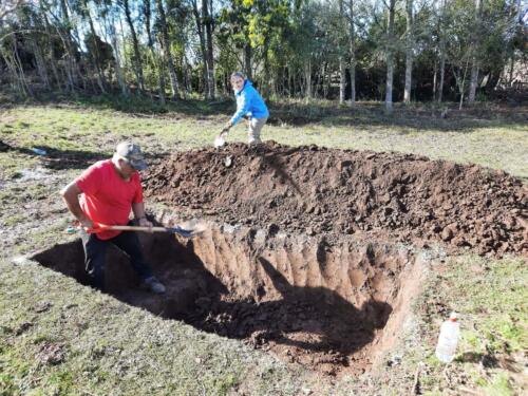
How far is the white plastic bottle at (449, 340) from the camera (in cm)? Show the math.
Opposite edges: (454, 312), (443, 362)
True size ~ 39.8 cm
Size in the image = sqrt((454 - 443)**2 + (362 - 312)**2) = 51 px
Focal length ~ 380 px
Depth = focal length * true size / size in the image = 380 * 39.8 / 51 = 296.5 cm
